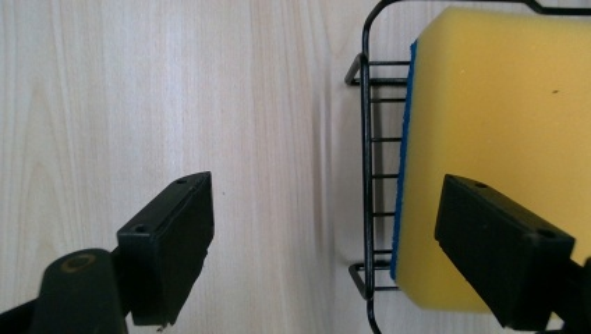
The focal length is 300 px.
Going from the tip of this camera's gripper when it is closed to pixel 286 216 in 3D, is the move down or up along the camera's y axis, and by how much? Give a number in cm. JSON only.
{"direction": "down", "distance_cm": 2.2}

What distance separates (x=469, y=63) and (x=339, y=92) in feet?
0.251

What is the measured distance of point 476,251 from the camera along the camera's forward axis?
0.074m

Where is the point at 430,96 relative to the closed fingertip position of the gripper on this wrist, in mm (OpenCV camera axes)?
(43, -34, 4)

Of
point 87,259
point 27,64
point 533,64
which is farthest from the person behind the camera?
point 27,64

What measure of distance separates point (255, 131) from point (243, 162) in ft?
0.062

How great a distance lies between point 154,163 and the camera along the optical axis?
0.558 feet

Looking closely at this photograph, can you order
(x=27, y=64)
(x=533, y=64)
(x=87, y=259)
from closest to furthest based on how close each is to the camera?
1. (x=87, y=259)
2. (x=533, y=64)
3. (x=27, y=64)

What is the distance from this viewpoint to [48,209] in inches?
6.60

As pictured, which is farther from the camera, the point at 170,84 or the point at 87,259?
the point at 170,84

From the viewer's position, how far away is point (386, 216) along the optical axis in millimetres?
177

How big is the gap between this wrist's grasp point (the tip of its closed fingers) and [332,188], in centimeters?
6.4

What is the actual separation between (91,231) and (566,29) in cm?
23.7

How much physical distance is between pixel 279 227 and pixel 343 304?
59 mm

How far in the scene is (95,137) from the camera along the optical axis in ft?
0.551

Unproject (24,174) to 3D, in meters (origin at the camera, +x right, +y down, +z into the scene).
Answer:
(-0.150, 0.004, 0.167)

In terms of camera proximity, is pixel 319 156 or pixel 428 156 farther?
pixel 319 156

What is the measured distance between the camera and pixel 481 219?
0.072m

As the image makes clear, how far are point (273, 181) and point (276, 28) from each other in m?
0.087

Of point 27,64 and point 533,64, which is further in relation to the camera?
point 27,64

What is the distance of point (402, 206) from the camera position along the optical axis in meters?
0.133

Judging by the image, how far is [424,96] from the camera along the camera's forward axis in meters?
0.120

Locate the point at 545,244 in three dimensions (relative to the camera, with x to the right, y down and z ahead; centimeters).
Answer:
(4.8, 1.5, 5.7)

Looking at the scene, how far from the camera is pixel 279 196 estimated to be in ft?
0.571

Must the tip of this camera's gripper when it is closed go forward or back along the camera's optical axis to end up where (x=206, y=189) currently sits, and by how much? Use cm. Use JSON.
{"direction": "back", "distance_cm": 3.5}

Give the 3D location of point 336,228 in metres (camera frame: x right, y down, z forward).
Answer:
(0.024, 0.036, 0.176)

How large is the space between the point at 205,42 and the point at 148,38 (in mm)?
32
